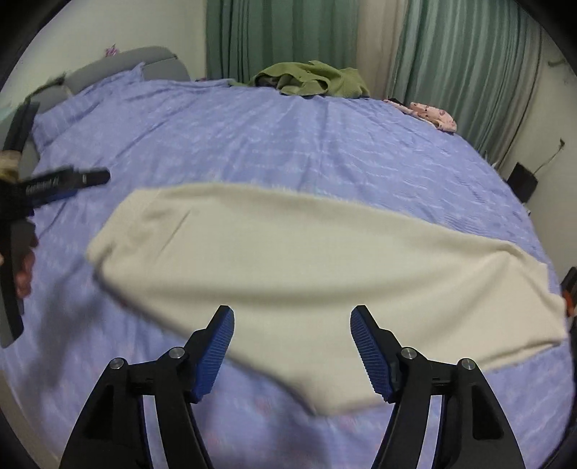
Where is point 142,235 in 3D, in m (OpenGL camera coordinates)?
(-0.189, 0.016, -0.238)

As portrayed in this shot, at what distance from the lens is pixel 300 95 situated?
2.708 feet

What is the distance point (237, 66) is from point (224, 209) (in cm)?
210.7

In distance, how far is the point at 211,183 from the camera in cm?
30.1

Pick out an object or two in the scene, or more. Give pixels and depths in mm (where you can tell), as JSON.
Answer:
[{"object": "dark box", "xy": [523, 180]}, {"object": "small pink cloth", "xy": [432, 115], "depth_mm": 891}, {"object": "crumpled green garment", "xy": [313, 82], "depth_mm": 819}, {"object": "cream pants", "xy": [288, 259], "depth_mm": 253}, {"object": "bed", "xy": [288, 144], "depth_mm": 443}, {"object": "grey headboard", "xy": [118, 65]}]

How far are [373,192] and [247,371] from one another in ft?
1.092

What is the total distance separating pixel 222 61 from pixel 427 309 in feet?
7.926

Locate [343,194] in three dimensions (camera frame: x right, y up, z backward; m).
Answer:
(0.084, 0.086, -0.350)

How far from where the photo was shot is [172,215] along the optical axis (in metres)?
0.267

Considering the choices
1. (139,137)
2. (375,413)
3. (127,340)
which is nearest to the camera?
(375,413)

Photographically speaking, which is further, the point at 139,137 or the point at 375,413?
the point at 139,137

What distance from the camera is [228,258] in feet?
0.798

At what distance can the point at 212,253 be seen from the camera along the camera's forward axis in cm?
24.3

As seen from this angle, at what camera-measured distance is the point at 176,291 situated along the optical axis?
21.2cm

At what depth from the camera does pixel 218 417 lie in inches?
6.31

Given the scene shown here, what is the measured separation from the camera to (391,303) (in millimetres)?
227

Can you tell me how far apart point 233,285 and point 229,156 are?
11.58 inches
